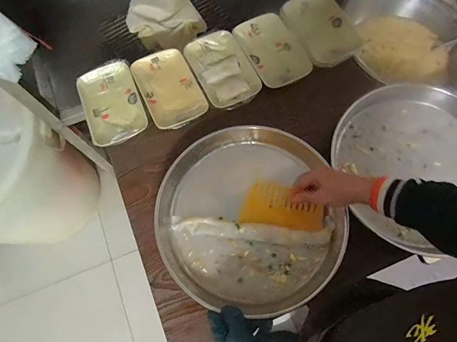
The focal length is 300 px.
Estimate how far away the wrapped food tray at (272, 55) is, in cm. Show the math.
Opposite edges: (253, 18), (294, 81)
Actual span ≈ 17.4 cm
Apparent span = √((294 - 253)² + (81 - 18)²) = 75 px
Depth = focal length · actual span / apparent span = 300 · 17.4 / 75 = 69.6 cm
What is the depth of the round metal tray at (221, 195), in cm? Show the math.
Opposite edges: (153, 222), (349, 222)
Actual span ≈ 38.1 cm
Apparent span = 349 - 153 = 196 px
Depth = focal length · actual span / apparent span = 300 · 38.1 / 196 = 58.3 cm
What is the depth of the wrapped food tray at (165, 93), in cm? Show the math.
Opposite edges: (151, 54), (186, 123)
Actual span ≈ 17.4 cm
Apparent span = √((186 - 151)² + (123 - 54)²) = 77 px
Depth = focal length · actual span / apparent span = 300 · 17.4 / 77 = 67.8 cm
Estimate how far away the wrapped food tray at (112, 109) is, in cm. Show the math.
Opposite edges: (98, 67), (124, 142)
Actual span ≈ 17.1 cm
Apparent span = √((124 - 98)² + (142 - 67)²) = 79 px
Depth = focal length · actual span / apparent span = 300 · 17.1 / 79 = 64.9 cm
